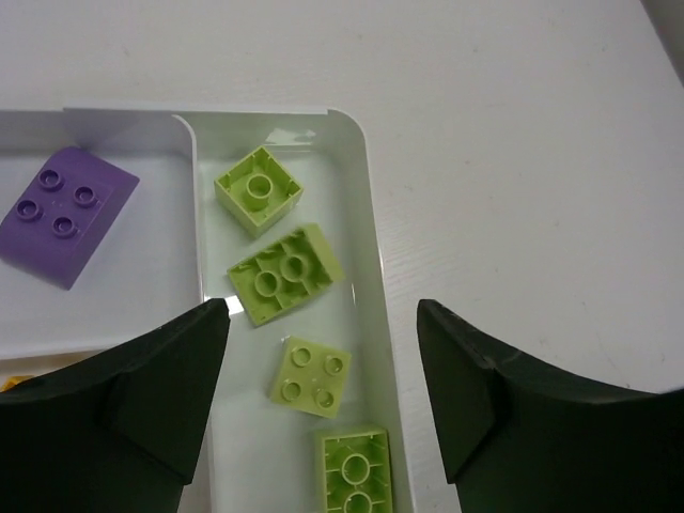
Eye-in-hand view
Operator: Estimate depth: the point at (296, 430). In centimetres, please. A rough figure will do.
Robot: 21 cm
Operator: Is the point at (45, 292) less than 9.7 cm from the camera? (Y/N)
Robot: N
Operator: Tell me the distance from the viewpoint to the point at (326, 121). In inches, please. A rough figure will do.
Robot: 8 in
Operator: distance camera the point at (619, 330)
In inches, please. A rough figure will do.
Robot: 11 in
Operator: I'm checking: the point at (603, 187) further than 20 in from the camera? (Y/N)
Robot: N
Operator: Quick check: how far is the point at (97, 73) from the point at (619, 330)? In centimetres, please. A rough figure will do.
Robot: 35 cm
